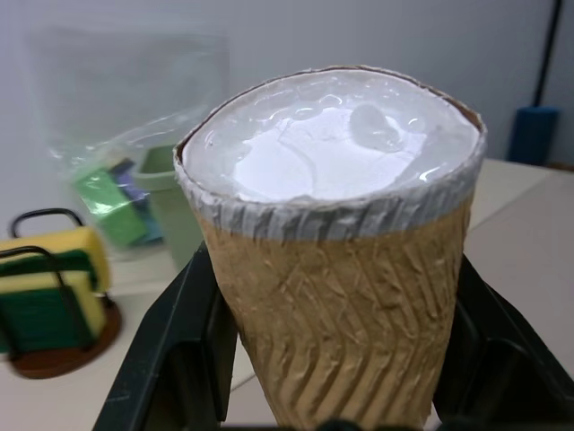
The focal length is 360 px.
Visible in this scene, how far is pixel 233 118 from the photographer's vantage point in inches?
3.02

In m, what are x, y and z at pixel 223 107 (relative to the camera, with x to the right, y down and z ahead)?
(-0.014, -0.025, 0.079)

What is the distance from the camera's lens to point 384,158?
0.204 ft

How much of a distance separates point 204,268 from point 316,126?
37 millimetres

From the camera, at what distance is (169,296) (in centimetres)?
6.6

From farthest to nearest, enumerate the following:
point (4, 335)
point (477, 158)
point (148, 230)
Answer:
point (148, 230)
point (4, 335)
point (477, 158)

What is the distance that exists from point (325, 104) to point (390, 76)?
0.051 ft

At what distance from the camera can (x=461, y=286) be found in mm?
65

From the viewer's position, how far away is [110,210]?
18.64 inches

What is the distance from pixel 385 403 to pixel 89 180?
56.4 centimetres

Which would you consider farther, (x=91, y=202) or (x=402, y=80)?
(x=91, y=202)

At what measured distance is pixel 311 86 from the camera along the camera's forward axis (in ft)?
0.256

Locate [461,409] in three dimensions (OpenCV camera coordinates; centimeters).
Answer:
(3.1, 3.4, 6.2)

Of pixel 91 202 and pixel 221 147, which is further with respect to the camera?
pixel 91 202

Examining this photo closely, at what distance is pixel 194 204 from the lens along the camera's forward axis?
63 millimetres

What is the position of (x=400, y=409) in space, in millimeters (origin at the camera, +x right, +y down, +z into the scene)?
(20, 34, 61)

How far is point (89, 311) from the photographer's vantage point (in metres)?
0.336

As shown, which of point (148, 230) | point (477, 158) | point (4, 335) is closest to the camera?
point (477, 158)

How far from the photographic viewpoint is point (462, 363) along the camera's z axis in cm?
6.0

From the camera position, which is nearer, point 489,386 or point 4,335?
point 489,386

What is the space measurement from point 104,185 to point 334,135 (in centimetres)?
48.9

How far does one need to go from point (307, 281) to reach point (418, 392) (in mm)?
30
